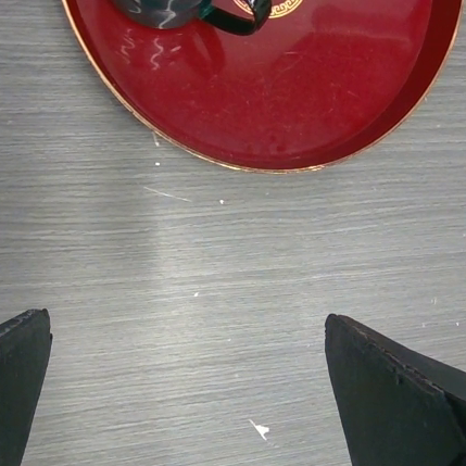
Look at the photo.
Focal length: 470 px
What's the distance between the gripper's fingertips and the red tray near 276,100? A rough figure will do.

10 in.

